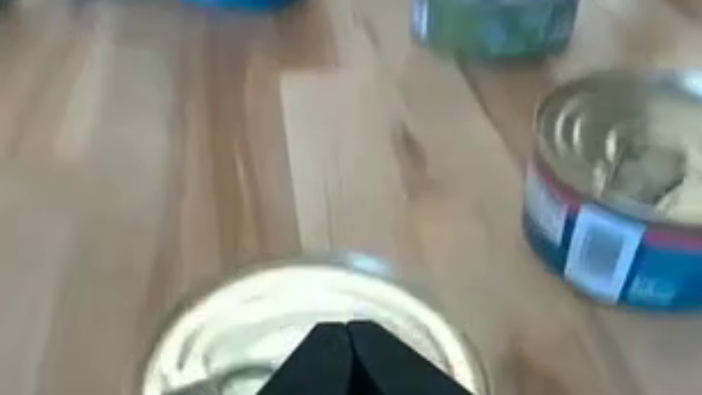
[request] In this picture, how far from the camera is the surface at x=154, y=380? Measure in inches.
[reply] 7.0
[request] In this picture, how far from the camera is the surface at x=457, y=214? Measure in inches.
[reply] 11.4
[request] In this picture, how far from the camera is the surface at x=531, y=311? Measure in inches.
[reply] 9.9
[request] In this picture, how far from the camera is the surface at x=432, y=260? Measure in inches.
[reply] 10.6
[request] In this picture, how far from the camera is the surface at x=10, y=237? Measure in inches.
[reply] 10.8
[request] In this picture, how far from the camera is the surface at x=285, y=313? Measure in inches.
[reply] 7.5
